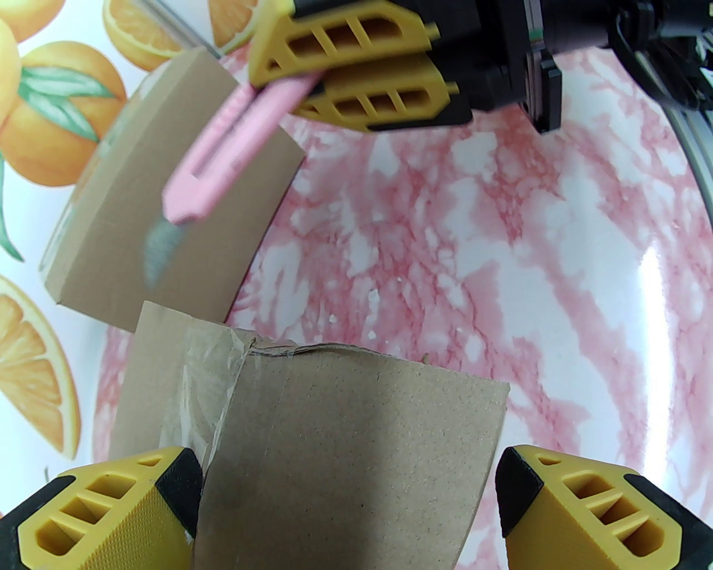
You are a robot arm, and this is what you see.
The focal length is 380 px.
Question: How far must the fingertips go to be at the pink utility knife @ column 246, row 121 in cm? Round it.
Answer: 10 centimeters

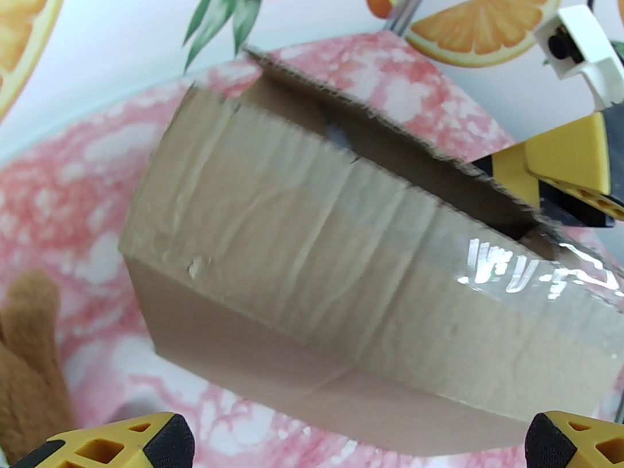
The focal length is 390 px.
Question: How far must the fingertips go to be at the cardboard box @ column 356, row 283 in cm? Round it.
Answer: 5 centimeters

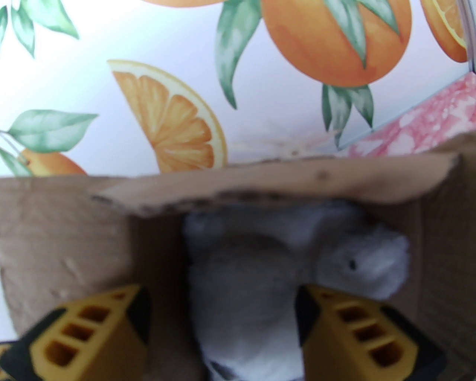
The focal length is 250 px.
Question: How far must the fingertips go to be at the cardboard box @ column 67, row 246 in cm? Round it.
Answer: 7 centimeters

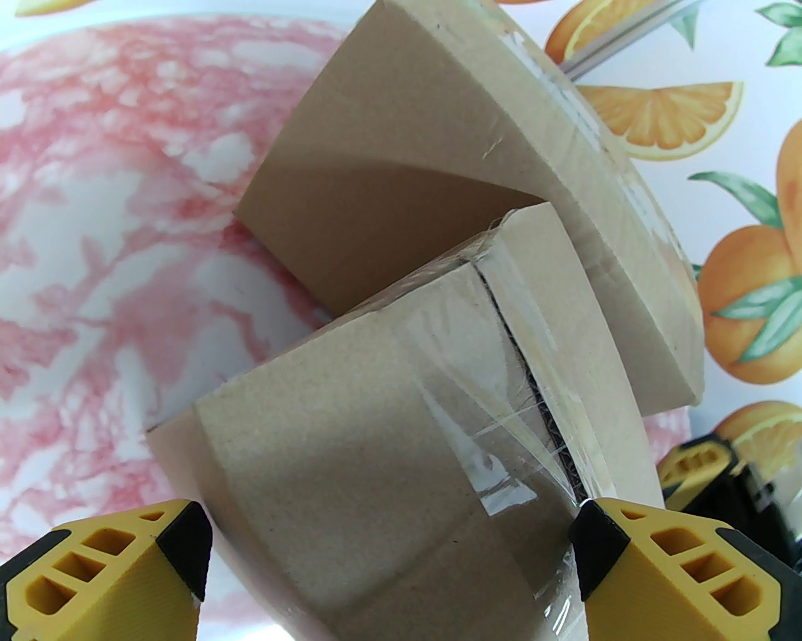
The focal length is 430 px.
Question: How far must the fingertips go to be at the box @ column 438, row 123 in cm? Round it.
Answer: 13 centimeters

